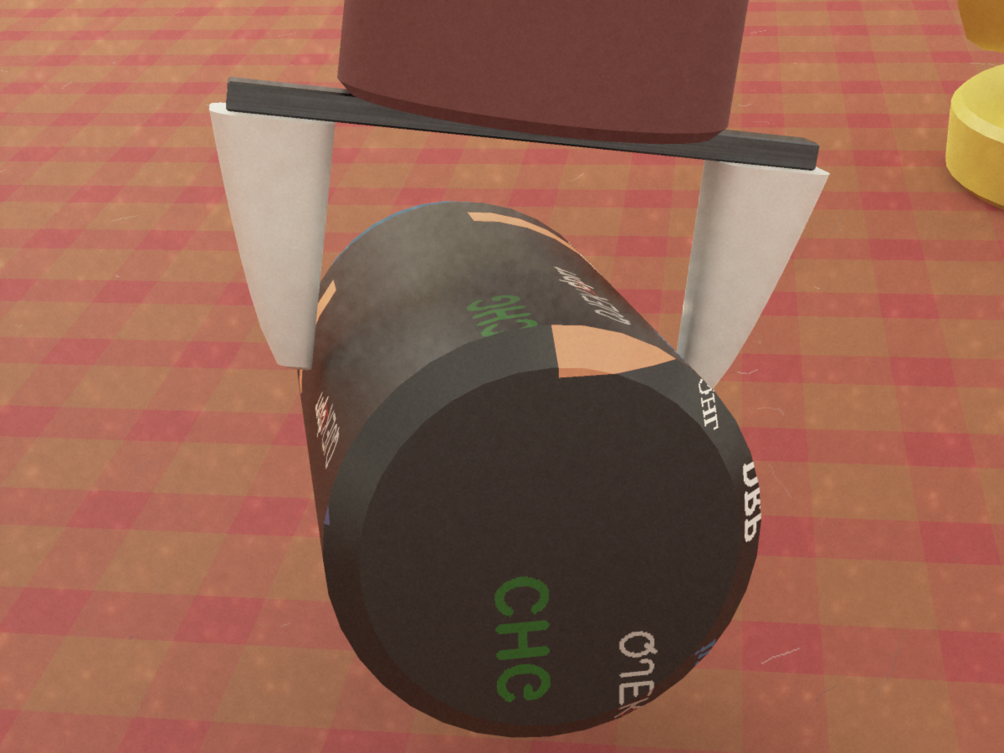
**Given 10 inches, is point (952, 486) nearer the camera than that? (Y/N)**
N

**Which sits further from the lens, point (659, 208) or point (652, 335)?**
It would be point (659, 208).

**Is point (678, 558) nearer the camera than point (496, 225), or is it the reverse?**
Looks like point (678, 558).

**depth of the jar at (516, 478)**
The jar at (516, 478) sits about 10.6 inches away.

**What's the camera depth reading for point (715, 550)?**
Somewhere near 11.0 inches.

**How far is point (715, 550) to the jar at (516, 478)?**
Approximately 1.6 inches.

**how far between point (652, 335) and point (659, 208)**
Estimated: 15.6 inches.

